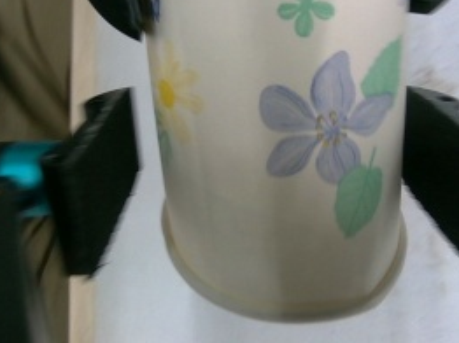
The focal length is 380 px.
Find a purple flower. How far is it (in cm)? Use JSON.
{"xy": [319, 121], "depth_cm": 7.7}
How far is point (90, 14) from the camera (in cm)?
20.2
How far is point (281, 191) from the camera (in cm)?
8.1
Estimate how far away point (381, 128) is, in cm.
8.4
